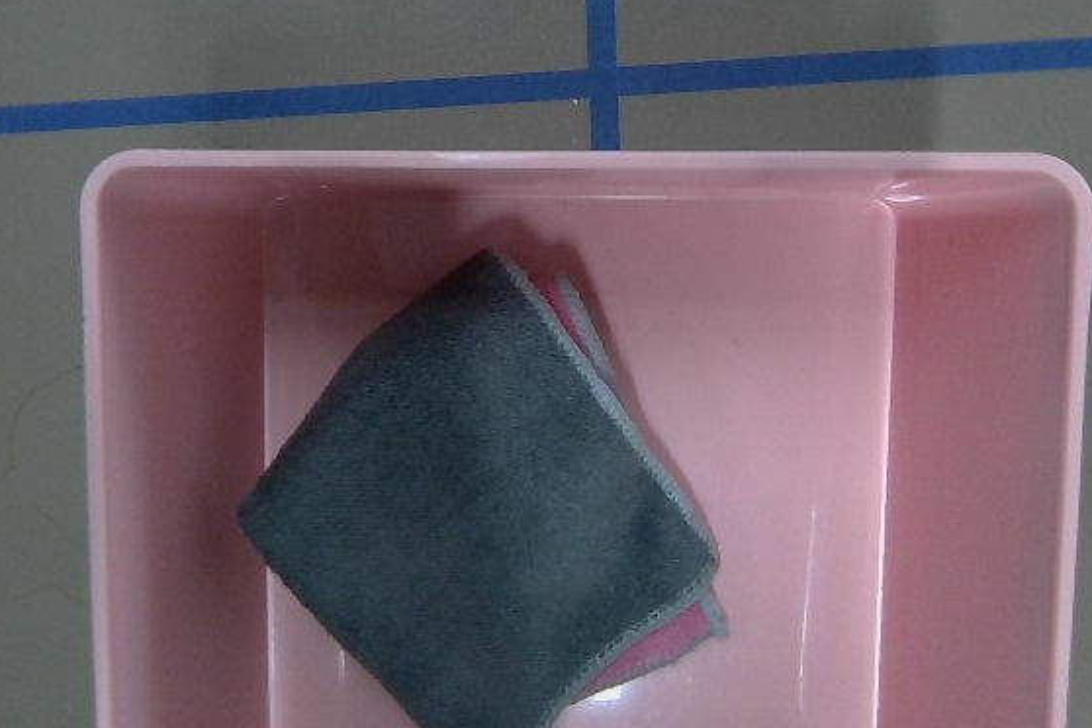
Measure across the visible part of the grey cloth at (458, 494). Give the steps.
Real span ≈ 14.1 cm
Opposite edges: (346, 360), (602, 666)
Apparent span = √((602 - 346)² + (666 - 360)²) = 399 px
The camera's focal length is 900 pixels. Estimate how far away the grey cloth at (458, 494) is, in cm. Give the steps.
Depth = focal length × real span / apparent span = 900 × 14.1 / 399 = 31.8 cm
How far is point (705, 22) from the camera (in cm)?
31.1
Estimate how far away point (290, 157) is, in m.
0.226
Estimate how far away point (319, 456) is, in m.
0.291
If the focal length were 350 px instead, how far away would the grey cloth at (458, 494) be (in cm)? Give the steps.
Depth = focal length × real span / apparent span = 350 × 14.1 / 399 = 12.4 cm
